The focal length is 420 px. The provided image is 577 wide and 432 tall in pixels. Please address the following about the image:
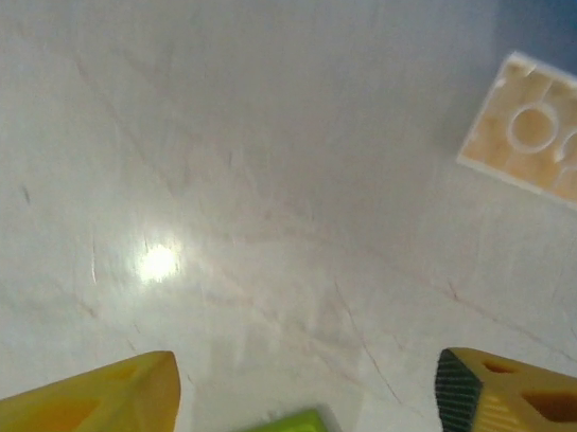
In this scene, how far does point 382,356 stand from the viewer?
164 millimetres

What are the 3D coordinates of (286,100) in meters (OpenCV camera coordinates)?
(0.000, -0.041, 0.146)

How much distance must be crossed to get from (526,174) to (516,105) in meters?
0.02

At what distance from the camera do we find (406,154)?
5.66 inches

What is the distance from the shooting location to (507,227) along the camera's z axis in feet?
0.47

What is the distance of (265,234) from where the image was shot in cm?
15.9

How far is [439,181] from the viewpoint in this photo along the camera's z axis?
0.14m

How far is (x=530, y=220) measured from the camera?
5.61 inches

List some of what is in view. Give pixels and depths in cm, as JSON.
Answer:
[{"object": "tan brick", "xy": [561, 157], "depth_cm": 11.7}, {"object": "table", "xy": [232, 120], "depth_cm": 15.0}]

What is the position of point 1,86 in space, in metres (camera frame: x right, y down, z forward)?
(-0.109, -0.049, 0.160)

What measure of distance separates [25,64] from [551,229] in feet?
0.66

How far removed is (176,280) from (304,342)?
0.188 feet

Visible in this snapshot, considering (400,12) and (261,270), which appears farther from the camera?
(261,270)

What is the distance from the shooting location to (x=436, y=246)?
5.90 inches

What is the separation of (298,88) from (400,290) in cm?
8.3

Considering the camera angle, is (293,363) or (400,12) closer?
(400,12)

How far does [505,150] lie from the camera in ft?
0.39

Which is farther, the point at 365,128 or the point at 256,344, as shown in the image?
the point at 256,344
